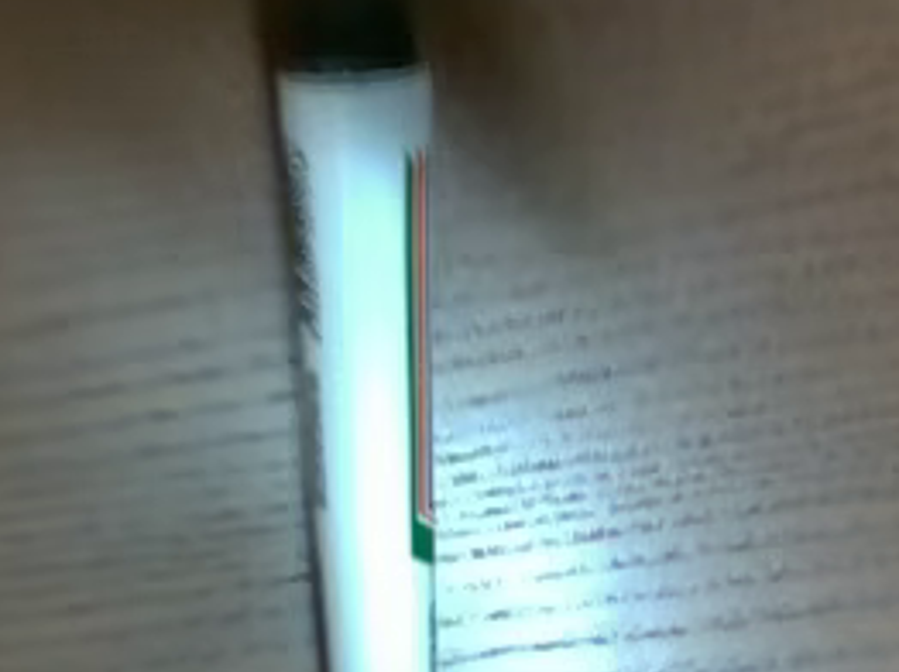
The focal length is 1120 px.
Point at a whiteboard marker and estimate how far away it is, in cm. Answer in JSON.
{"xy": [351, 87], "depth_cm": 11.0}
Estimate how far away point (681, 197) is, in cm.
13.2
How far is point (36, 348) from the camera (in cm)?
13.8
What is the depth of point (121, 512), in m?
0.148
